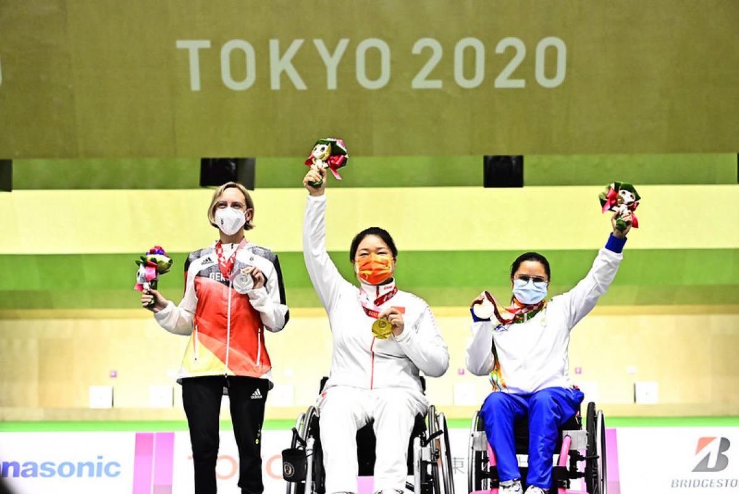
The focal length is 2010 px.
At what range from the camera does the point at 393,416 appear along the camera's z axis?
8.14 metres

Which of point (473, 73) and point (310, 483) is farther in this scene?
point (473, 73)

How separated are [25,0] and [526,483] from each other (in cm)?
632

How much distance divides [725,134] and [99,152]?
4338mm

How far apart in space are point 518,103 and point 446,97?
19.6 inches

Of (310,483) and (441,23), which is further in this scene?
(441,23)

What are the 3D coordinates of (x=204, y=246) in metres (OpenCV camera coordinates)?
(-1.22, 0.00, 14.84)

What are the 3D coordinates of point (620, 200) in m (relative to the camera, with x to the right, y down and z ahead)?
(1.17, -0.22, 9.37)

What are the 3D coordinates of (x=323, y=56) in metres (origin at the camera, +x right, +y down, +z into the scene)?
(-0.31, -1.28, 13.52)

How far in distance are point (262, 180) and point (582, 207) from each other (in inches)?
92.8

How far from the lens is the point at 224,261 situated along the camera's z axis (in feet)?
29.9

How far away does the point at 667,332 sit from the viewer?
1532cm

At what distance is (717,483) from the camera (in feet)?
41.0

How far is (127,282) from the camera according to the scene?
15.0 meters

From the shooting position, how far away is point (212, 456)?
8781mm

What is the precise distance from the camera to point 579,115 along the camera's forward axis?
1376 cm

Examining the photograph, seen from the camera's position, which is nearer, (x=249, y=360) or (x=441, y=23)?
(x=249, y=360)

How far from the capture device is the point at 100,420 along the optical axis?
602 inches

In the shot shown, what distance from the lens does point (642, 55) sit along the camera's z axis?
13.5m

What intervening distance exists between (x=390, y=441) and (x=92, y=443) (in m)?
4.97

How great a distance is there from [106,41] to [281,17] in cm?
118
